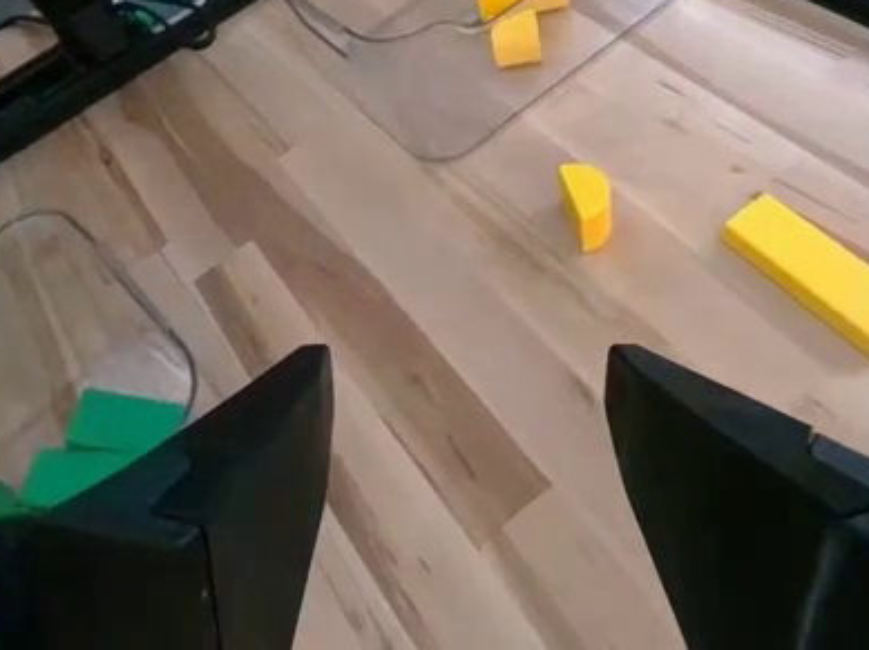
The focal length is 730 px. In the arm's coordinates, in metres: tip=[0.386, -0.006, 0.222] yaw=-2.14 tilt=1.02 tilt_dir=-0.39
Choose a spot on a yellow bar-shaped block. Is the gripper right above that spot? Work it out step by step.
Yellow bar-shaped block: pixel (523, 50)
Where the gripper would land: (596, 630)
Error right in the picture ≈ 0.003 m
Error up in the picture ≈ 0.337 m
Picture right, in the arm's axes = (cos(yaw), sin(yaw)) = (cos(-2.14), sin(-2.14)) = (-0.539, -0.842)
Picture up, in the arm's axes = (-sin(yaw), cos(yaw)) = (0.842, -0.539)
Move = error right · picture right + error up · picture up = 0.003 · (-0.539, -0.842) + 0.337 · (0.842, -0.539) = (0.282, -0.184) m
Target = tip + move = (0.386, -0.006) + (0.282, -0.184) = (0.668, -0.190) m
Length of the move = √(0.282² + (-0.184)²) = 0.337 m
Lined up (within 0.02 m)? 0.337 ≥ 0.02, so no
